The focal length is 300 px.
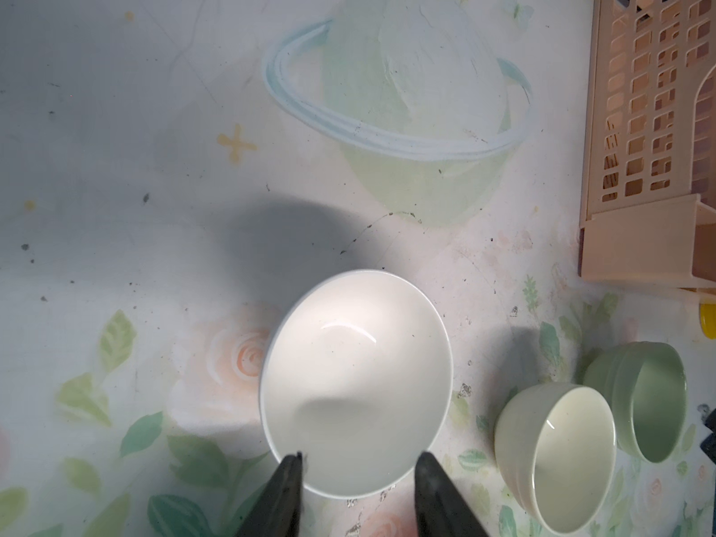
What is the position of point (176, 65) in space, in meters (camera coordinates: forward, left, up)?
(0.192, 0.111, 0.116)

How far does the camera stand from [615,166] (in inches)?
12.95

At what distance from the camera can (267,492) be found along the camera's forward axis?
73 millimetres

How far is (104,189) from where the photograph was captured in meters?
0.17

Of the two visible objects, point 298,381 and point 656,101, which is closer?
point 298,381

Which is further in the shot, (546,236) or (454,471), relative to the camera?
(546,236)

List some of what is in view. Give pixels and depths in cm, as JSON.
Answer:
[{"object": "white bowl", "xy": [357, 372], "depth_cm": 22.1}]

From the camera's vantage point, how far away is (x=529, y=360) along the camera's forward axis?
313mm

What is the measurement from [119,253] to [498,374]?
321 millimetres

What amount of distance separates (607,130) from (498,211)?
0.567 feet

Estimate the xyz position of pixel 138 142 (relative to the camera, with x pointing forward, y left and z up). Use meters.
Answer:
(0.181, 0.129, 0.069)

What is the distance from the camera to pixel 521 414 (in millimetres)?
250

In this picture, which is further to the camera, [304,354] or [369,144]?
[369,144]

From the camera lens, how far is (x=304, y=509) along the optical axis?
210mm

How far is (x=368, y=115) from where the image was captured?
0.24 metres

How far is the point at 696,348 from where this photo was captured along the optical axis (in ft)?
1.56

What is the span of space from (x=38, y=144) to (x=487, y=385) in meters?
0.36

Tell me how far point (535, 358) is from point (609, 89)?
0.29 m
